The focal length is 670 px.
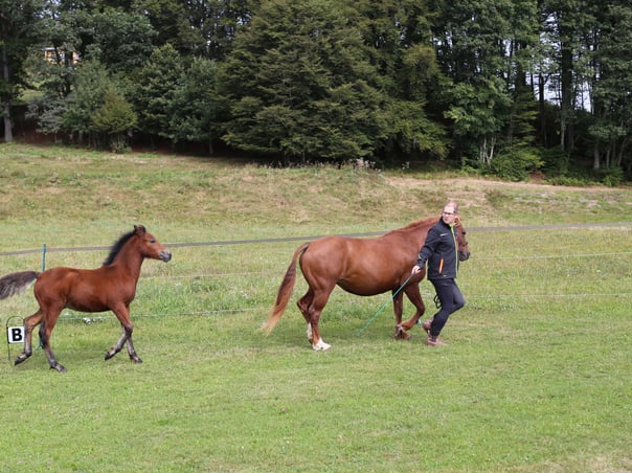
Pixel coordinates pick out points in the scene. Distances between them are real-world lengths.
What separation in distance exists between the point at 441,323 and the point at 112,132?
159ft

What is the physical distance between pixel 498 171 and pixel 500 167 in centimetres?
32

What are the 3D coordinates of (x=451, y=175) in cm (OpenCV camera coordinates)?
(1018, -460, 5113)

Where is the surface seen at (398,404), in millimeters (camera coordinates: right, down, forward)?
(908, 1860, 7477)

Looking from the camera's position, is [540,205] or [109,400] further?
[540,205]

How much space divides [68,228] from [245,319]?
56.6ft

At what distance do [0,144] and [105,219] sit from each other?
102 feet

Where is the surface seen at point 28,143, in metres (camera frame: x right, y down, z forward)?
(-24.68, -7.96, 57.10)

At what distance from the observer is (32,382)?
8.66m

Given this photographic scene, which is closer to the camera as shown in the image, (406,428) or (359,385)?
(406,428)

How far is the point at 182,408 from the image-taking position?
296 inches

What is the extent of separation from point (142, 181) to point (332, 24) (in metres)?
22.9

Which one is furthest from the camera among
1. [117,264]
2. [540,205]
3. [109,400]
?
[540,205]

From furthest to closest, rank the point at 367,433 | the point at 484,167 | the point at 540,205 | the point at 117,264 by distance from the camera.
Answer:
the point at 484,167, the point at 540,205, the point at 117,264, the point at 367,433

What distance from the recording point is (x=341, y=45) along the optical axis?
51460mm

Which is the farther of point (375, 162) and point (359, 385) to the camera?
point (375, 162)

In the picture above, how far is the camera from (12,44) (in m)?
58.4

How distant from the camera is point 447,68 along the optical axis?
5722 centimetres

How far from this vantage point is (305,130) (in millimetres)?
49860

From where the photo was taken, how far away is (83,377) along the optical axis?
8.86 meters

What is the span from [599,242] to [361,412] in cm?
1533

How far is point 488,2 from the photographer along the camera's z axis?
5237cm

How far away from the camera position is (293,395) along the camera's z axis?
796 centimetres
